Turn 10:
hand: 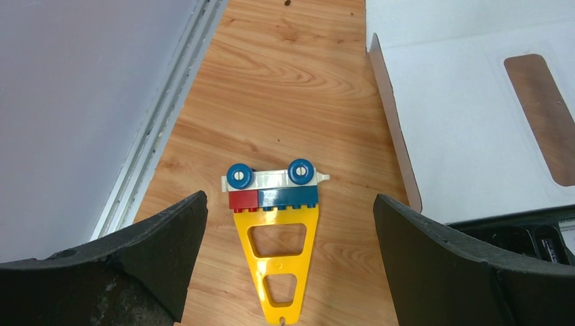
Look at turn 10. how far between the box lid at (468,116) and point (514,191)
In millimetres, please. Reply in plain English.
87 millimeters

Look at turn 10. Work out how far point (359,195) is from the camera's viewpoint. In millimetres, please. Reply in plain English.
Around 351 millimeters.

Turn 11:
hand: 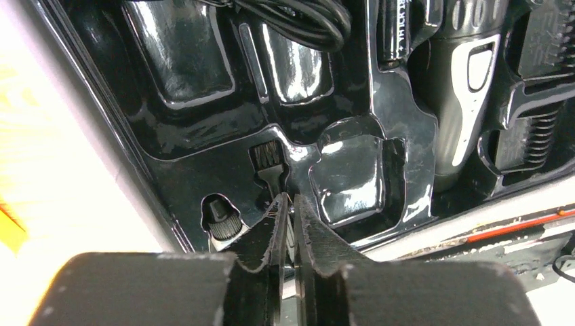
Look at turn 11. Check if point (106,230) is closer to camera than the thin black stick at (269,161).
no

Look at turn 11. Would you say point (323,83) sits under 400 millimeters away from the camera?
yes

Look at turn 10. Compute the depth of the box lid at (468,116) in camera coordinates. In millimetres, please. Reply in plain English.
308 millimeters or so.

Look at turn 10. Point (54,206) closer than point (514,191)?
no

